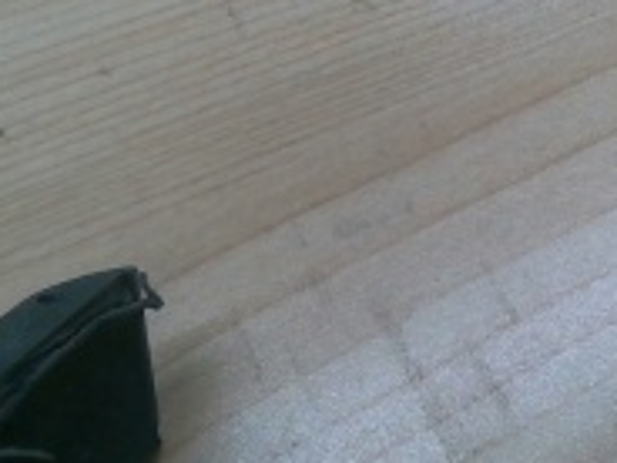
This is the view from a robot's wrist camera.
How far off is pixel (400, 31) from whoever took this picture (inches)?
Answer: Depth: 5.0 inches.
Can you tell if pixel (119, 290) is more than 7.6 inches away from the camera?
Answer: no
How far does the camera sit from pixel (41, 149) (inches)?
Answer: It's roughly 4.9 inches from the lens.
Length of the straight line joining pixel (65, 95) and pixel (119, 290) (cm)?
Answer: I'd say 5.8 centimeters.
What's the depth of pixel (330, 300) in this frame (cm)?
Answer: Maybe 10.6 centimeters.
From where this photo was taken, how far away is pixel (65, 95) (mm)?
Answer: Estimated at 130 millimeters.
